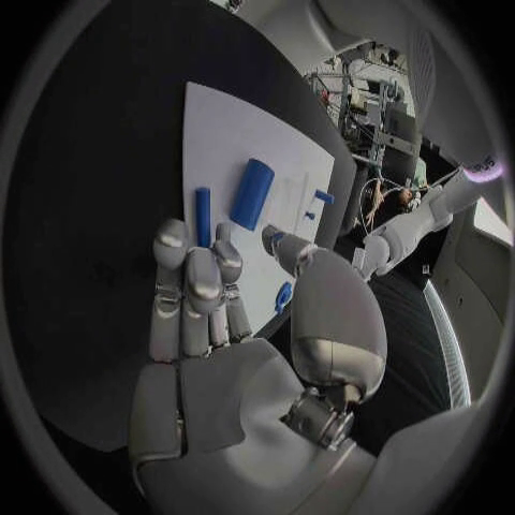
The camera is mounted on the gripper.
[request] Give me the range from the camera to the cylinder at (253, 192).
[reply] Looks like 14.9 cm.
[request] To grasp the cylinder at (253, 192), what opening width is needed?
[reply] My estimate is 3.3 cm.
